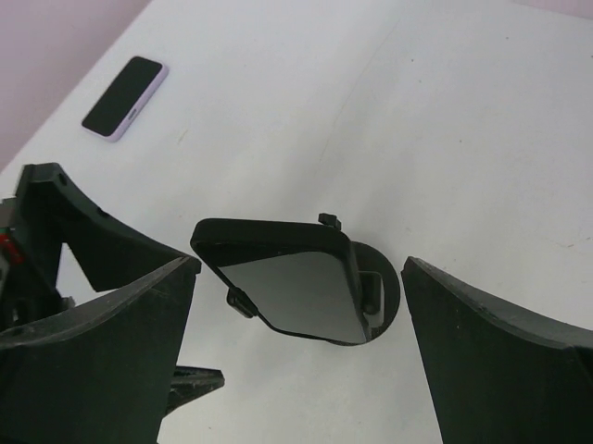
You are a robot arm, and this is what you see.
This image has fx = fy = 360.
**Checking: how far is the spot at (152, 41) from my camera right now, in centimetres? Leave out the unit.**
60.6

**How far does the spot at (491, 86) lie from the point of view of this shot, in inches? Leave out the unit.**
18.0

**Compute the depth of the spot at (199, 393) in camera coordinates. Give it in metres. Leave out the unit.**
0.210

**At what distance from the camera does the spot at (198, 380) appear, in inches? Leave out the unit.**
8.1

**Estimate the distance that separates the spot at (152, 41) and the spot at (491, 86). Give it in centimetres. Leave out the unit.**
53.3

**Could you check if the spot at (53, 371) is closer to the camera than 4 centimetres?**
No

